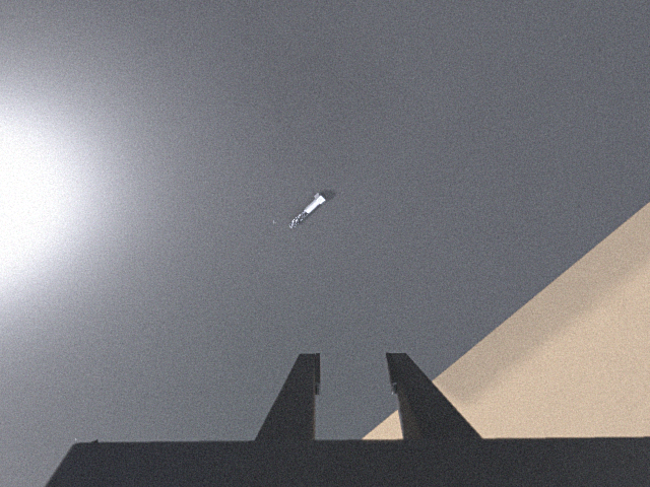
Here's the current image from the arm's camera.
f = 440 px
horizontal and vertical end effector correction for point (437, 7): Right 3 in; up 5 in.
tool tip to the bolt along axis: 10 in.
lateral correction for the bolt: Left.
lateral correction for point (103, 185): Left 8 in.
